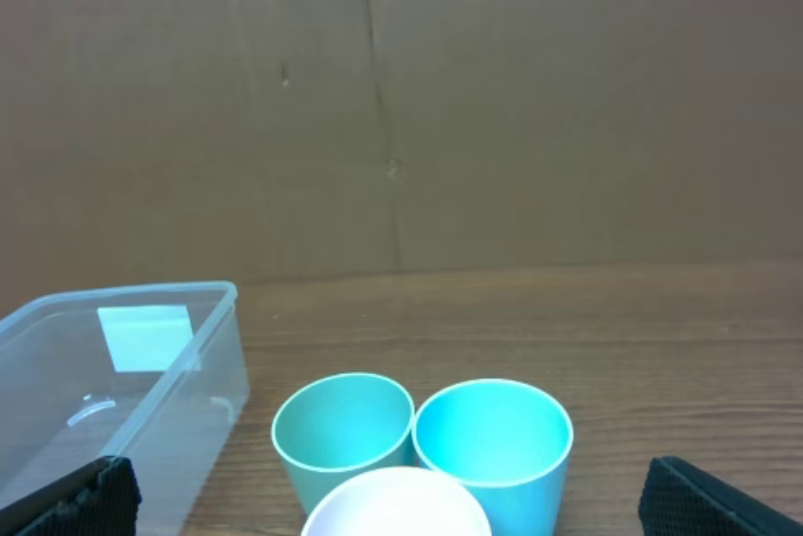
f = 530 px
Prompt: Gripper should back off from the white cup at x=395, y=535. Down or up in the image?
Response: up

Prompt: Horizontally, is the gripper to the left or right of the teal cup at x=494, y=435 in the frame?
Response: left

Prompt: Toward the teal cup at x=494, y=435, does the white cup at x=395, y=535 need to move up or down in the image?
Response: up

